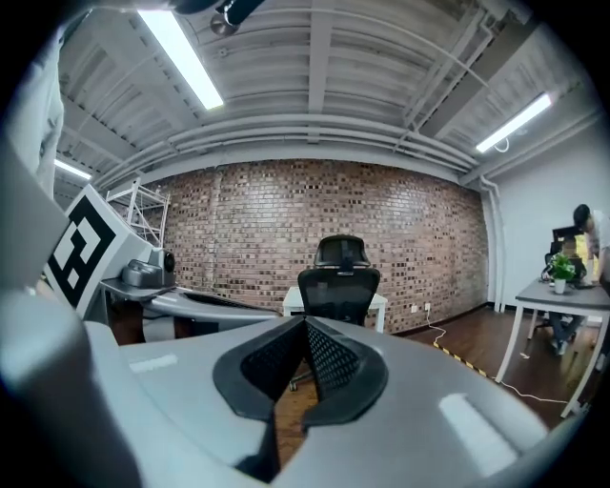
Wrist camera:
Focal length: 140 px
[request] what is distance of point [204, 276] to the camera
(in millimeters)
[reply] 1563 millimeters from the camera.
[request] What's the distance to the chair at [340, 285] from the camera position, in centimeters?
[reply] 81.9 centimeters.
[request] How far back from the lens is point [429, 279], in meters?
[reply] About 1.600 meters from the camera.
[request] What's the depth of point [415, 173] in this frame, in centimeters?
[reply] It's 176.8 centimeters away.
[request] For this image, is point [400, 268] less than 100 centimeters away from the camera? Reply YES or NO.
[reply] NO
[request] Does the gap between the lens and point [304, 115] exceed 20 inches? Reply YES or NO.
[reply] YES
